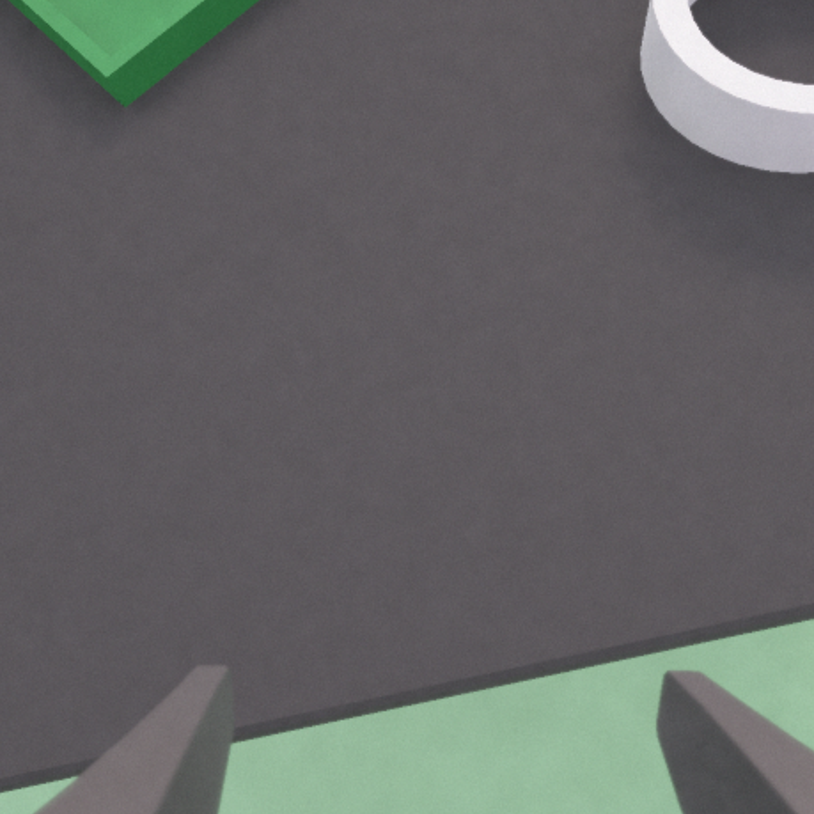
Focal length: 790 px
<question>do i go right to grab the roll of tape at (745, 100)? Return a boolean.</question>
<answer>true</answer>
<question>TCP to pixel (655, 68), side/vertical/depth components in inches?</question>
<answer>right: 2.9in / up: 4.2in / forward: 6.8in</answer>
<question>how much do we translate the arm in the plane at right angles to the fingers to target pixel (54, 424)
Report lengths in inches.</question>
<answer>left: 4.5in / up: 0.0in</answer>
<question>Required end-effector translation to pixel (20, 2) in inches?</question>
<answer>left: 5.9in / up: 5.4in / forward: 9.6in</answer>
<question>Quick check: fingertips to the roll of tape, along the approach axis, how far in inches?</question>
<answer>approximately 5.6in</answer>
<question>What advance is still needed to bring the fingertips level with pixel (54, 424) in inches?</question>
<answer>approximately 5.4in</answer>
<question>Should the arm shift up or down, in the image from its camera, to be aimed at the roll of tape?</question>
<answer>up</answer>
